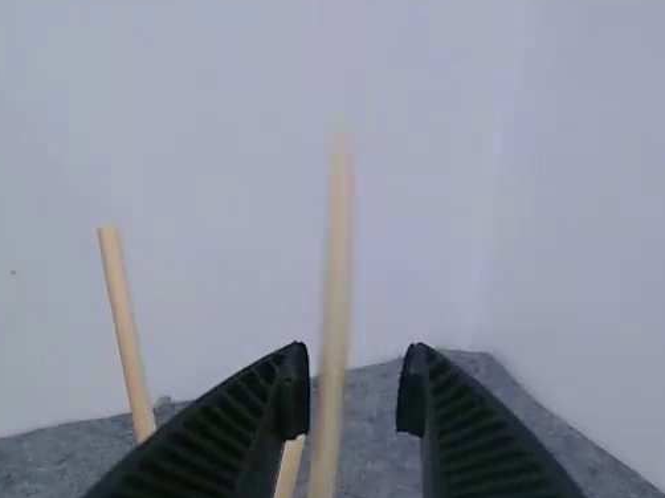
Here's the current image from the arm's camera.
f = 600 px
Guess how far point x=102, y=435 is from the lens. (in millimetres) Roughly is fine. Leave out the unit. 440
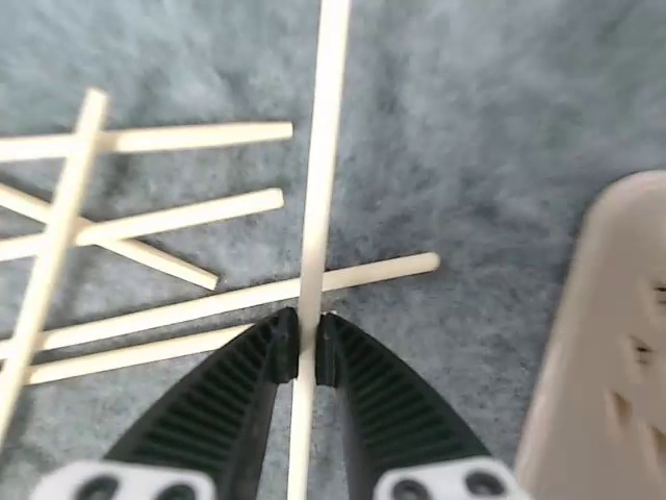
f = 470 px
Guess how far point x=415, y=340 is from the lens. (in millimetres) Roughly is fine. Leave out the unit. 156
